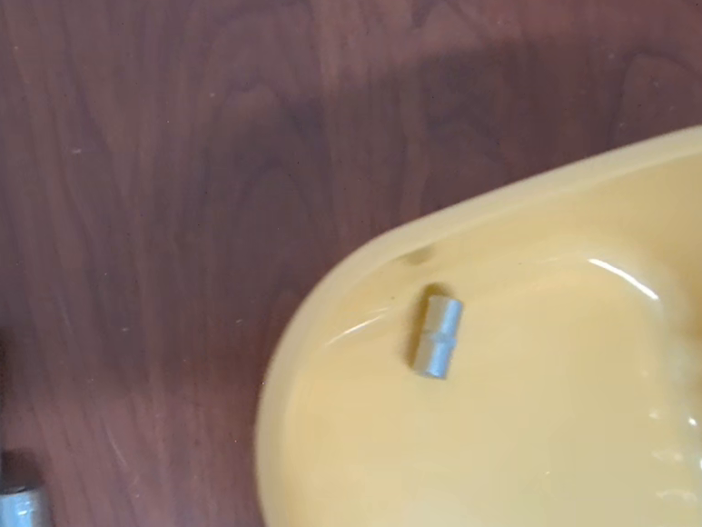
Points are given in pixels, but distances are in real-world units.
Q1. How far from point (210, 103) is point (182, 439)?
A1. 104 mm

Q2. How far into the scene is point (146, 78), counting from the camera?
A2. 200 mm

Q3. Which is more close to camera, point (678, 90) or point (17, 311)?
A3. point (17, 311)

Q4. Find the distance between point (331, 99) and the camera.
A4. 216 mm

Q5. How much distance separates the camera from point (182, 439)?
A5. 187 mm

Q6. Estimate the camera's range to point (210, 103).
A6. 205 mm

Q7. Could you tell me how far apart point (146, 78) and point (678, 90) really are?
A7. 183 mm

